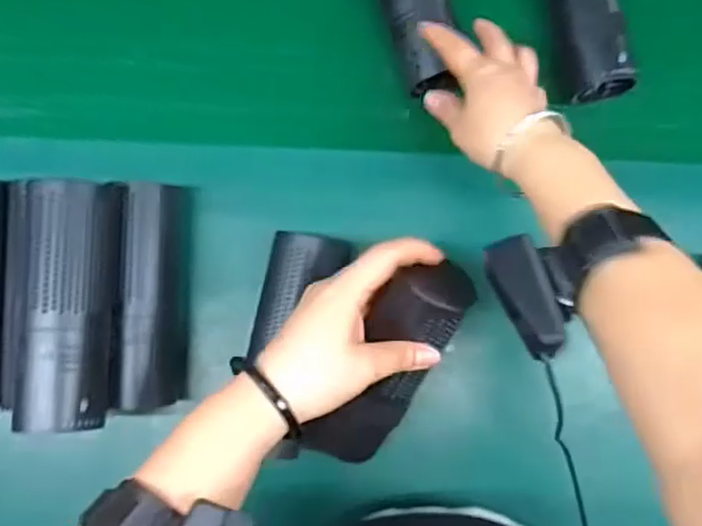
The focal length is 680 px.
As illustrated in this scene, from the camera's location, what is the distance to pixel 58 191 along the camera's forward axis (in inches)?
18.79

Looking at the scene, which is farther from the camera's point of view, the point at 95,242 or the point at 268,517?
the point at 268,517

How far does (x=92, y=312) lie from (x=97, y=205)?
73mm

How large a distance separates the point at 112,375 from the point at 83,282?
0.069 m

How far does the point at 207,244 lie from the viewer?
0.701 meters

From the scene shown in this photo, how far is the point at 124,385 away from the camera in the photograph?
1.646 feet

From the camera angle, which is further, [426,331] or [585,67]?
[585,67]

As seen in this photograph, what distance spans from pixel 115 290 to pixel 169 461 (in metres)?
0.181

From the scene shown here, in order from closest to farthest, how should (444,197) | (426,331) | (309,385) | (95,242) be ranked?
(309,385), (426,331), (95,242), (444,197)

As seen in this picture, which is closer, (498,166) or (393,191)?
(498,166)

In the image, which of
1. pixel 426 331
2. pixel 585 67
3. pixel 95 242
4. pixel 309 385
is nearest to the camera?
pixel 309 385

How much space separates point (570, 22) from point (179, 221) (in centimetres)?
35.0

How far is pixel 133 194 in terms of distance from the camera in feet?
1.682

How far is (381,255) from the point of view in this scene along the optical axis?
41.0cm

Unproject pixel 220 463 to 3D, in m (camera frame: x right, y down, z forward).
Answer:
(-0.067, 0.104, 0.360)

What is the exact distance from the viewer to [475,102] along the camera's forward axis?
45.6 cm

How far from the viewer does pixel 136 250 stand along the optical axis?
0.512 metres

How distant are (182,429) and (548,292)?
21.0 cm

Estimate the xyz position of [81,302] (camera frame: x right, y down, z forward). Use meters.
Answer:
(-0.178, 0.027, 0.477)

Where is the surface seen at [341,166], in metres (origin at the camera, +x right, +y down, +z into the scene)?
(-0.008, -0.098, 0.701)

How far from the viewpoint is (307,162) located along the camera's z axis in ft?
2.326

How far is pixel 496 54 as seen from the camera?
495 millimetres
